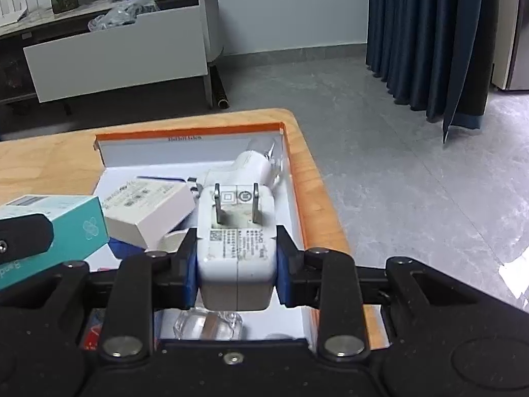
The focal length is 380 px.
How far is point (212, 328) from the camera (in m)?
0.249
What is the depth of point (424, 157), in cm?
105.2
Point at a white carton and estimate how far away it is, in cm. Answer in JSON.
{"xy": [144, 209], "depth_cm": 27.8}
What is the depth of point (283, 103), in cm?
143.0
